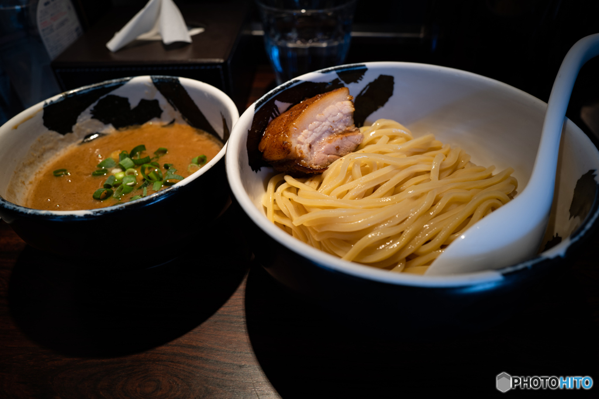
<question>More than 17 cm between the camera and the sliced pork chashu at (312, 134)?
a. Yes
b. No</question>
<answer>a</answer>
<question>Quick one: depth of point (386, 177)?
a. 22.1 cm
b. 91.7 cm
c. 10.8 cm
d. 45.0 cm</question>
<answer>a</answer>
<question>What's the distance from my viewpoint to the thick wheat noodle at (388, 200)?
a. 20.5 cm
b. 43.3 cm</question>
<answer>a</answer>
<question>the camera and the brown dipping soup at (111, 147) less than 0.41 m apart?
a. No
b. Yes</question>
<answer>b</answer>
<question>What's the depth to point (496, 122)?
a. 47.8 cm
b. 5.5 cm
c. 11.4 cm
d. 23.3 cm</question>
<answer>d</answer>
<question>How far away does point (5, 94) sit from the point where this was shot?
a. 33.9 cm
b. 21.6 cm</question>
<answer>a</answer>
